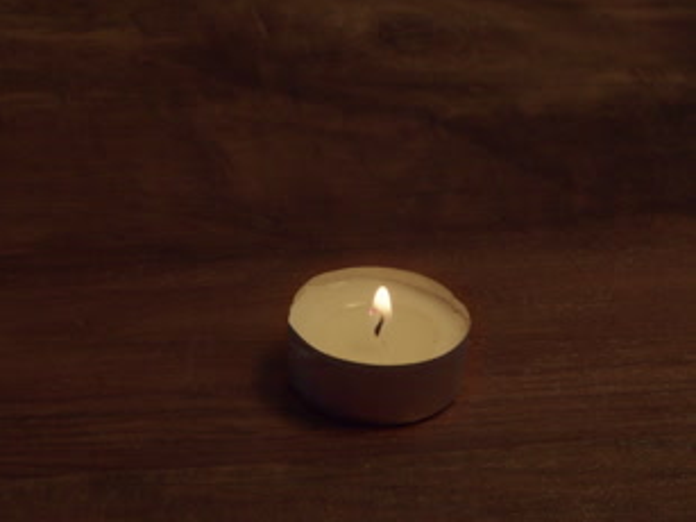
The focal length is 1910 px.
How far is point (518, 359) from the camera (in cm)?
43.4
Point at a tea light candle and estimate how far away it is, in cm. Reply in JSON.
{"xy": [377, 346], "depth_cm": 41.8}
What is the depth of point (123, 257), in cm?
47.2
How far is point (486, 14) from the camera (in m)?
0.551
